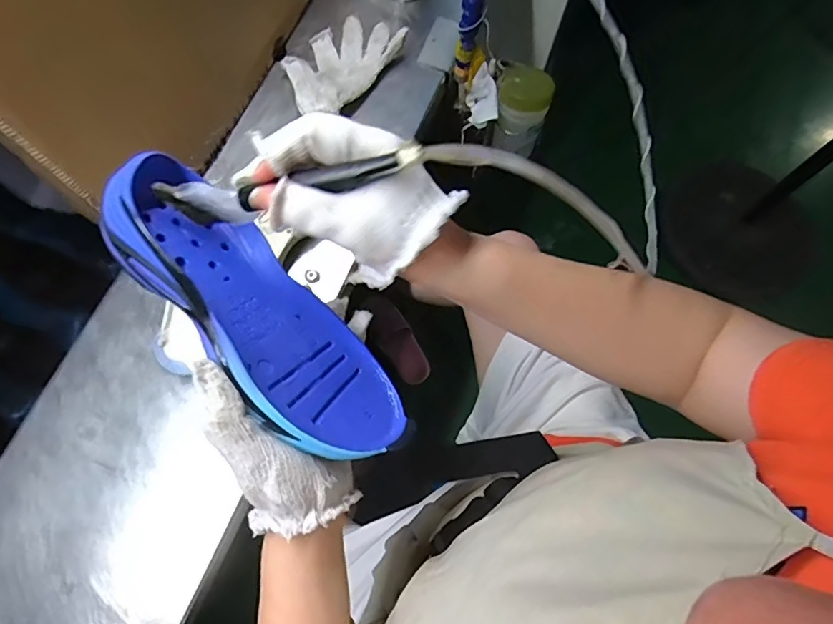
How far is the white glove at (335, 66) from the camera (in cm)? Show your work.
Opposite edges: (296, 107), (408, 28)
True size ≈ 17.5 cm
Size in pixels = √((408 − 296)² + (107 − 28)²) = 137 px
Focal length ≈ 510 px
Depth = focal length × true size ÷ size in pixels = 510 × 17.5 ÷ 137 = 65.1 cm
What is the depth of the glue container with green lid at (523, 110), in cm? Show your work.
Opposite edges: (533, 66), (505, 150)
True size ≈ 13.3 cm
Size in pixels = √((533 − 505)² + (150 − 66)²) = 89 px
Depth = focal length × true size ÷ size in pixels = 510 × 13.3 ÷ 89 = 76.2 cm
